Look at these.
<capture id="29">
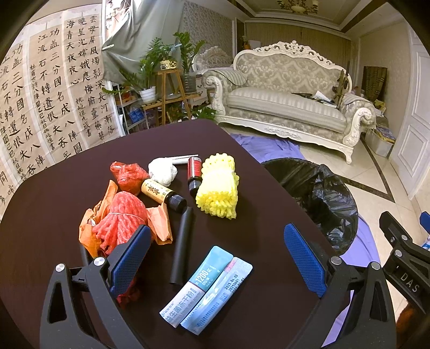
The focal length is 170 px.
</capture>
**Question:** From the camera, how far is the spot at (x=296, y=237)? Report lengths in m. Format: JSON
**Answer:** {"estimate_m": 0.087}

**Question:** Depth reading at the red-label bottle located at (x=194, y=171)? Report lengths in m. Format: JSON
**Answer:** {"estimate_m": 0.228}

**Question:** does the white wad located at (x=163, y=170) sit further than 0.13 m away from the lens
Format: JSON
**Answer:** {"estimate": true}

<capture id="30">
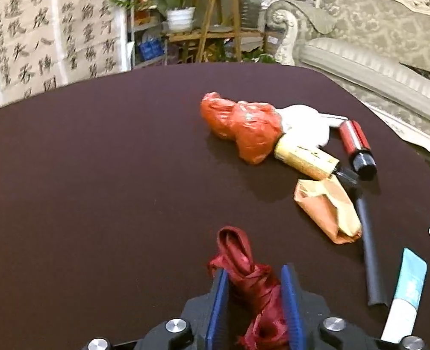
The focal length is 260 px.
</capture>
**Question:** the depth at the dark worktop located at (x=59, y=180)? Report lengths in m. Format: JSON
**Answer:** {"estimate_m": 0.195}

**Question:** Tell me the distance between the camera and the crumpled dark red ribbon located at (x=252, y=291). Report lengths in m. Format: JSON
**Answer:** {"estimate_m": 0.112}

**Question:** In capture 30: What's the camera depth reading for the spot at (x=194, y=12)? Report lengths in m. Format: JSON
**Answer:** {"estimate_m": 1.224}

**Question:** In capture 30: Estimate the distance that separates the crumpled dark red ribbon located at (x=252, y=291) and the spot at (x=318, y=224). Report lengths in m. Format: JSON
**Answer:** {"estimate_m": 0.071}

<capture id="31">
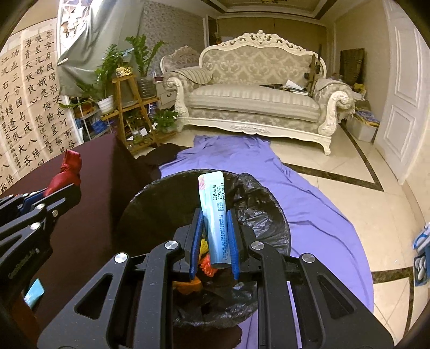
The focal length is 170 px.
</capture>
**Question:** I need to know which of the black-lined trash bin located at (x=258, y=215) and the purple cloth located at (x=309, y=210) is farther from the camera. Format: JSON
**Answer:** {"estimate": "purple cloth"}

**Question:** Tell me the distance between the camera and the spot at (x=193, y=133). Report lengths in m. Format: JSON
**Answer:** {"estimate_m": 1.714}

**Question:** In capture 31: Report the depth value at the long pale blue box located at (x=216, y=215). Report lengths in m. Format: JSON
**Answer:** {"estimate_m": 0.116}

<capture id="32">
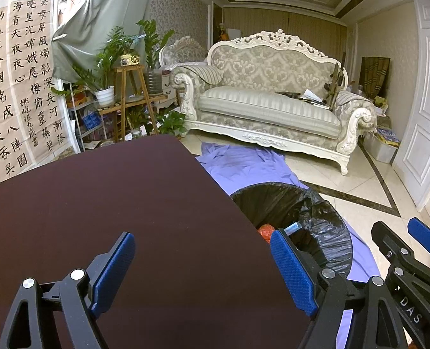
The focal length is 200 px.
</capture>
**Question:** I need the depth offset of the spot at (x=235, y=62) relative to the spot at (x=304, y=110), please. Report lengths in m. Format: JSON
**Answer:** {"estimate_m": 0.523}

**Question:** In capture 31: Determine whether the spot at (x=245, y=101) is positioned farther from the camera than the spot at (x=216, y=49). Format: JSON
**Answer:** {"estimate": false}

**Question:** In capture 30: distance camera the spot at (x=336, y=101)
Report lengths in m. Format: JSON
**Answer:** {"estimate_m": 0.327}

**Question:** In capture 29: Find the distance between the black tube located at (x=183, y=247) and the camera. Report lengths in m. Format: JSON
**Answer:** {"estimate_m": 0.159}

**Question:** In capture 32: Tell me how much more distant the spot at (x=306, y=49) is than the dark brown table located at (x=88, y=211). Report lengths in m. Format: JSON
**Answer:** {"estimate_m": 1.469}

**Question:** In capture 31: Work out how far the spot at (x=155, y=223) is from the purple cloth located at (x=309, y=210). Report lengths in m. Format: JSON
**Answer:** {"estimate_m": 0.883}

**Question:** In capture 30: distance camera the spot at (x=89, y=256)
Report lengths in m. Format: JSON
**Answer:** {"estimate_m": 0.143}

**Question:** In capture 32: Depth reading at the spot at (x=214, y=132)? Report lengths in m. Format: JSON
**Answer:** {"estimate_m": 1.747}

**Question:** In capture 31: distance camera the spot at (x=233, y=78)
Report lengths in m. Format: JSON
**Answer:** {"estimate_m": 1.753}

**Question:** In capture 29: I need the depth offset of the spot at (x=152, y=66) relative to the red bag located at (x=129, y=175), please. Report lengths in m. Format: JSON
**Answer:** {"estimate_m": 0.850}

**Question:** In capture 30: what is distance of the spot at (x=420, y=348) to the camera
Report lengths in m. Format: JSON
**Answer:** {"estimate_m": 0.046}

